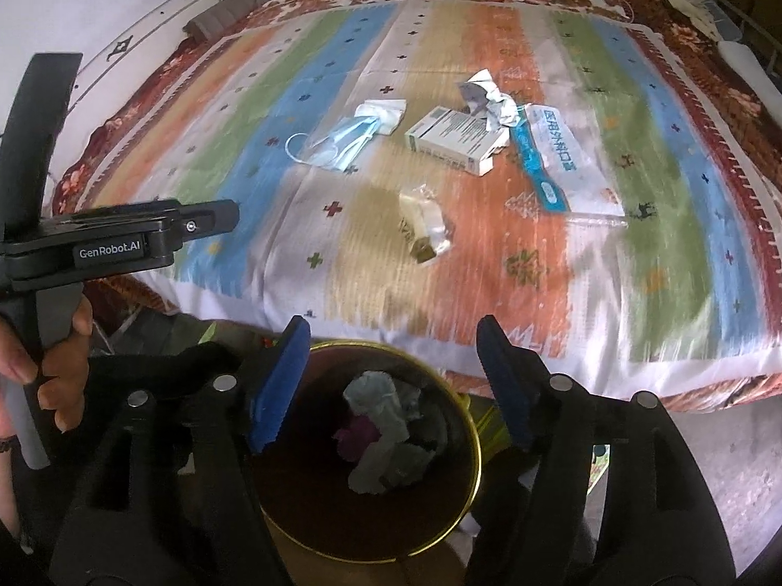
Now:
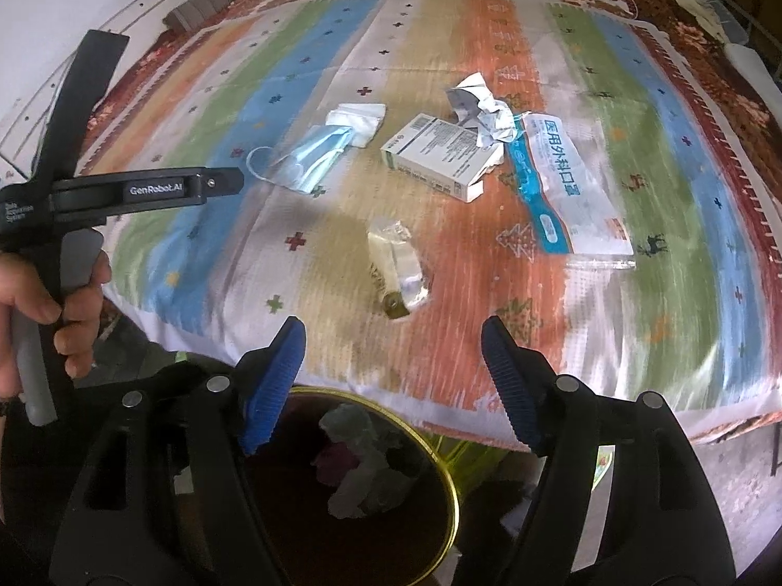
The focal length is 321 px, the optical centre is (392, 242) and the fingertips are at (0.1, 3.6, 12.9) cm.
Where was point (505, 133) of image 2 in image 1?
[510, 119]
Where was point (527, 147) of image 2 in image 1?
[529, 132]
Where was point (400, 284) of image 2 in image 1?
[427, 232]
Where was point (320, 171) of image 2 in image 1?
[352, 153]
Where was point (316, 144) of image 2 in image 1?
[347, 131]
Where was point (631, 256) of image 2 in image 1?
[623, 217]
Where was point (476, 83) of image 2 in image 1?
[484, 78]
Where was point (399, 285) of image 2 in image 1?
[427, 233]
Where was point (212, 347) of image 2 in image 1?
[249, 310]
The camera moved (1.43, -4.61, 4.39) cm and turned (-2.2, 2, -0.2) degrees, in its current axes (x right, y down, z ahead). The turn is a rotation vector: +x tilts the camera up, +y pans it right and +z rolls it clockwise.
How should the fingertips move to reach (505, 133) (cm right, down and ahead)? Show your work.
Match in image 1: (510, 119)
Lens distortion: too large to triangulate
Depth by eye ≈ 26.9 cm
Right of the camera ≈ 10.4 cm
Down from the camera ≈ -10.0 cm
From the fingertips = (right, down, depth) - fingertips = (10.4, -10.0, 26.9) - (0.1, 3.6, 12.9) = (10.3, -13.6, 14.0) cm
If I closed now, would that point be between the fingertips? no
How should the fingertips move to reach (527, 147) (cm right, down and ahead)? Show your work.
Match in image 1: (529, 132)
Lens distortion: too large to triangulate
Depth by eye ≈ 29.5 cm
Right of the camera ≈ 13.7 cm
Down from the camera ≈ -9.6 cm
From the fingertips = (right, down, depth) - fingertips = (13.7, -9.6, 29.5) - (0.1, 3.6, 12.9) = (13.6, -13.2, 16.6) cm
If I closed now, would that point be between the fingertips? no
